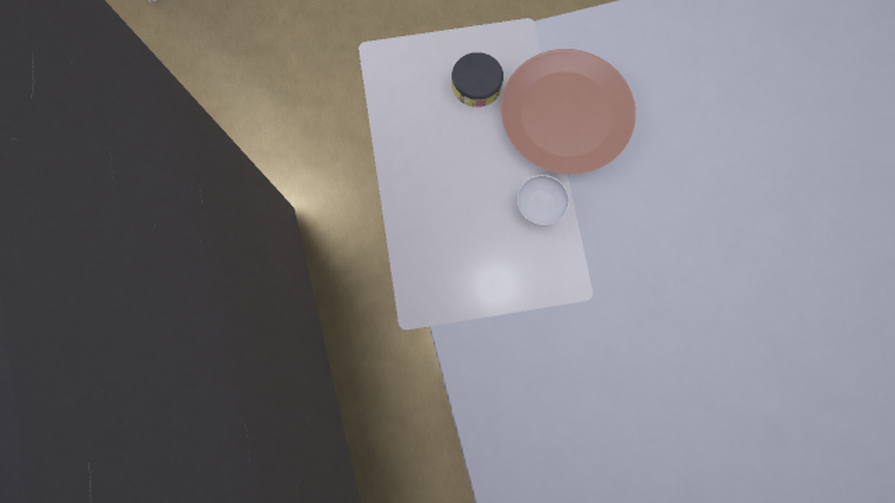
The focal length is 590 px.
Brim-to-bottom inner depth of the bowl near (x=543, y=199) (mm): 19mm
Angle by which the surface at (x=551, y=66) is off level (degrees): 18°
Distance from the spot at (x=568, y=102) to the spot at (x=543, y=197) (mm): 172mm
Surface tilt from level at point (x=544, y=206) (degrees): 1°
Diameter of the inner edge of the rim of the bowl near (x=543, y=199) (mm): 79mm
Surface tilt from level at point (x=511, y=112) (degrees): 20°
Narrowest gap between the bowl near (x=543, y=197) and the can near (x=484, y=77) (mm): 149mm
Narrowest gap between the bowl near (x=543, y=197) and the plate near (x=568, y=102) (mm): 10mm
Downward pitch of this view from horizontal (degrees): 78°
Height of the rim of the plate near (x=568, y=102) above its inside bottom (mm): 13mm
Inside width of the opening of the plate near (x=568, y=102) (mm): 219mm
